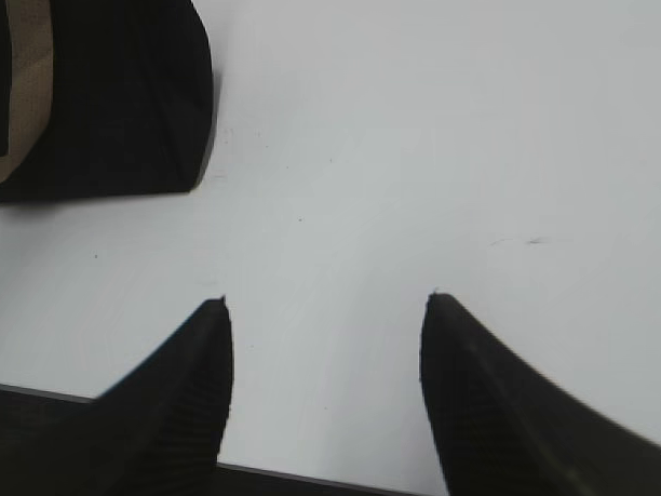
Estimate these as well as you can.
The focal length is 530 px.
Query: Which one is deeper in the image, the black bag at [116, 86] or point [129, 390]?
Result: black bag at [116, 86]
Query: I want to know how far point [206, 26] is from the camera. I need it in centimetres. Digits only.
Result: 52.0
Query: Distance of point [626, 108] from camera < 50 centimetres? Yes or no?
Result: yes
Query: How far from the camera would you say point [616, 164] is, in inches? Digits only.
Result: 15.5
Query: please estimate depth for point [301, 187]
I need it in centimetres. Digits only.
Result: 40.5
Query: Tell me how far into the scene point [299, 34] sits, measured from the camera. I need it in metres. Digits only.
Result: 0.503
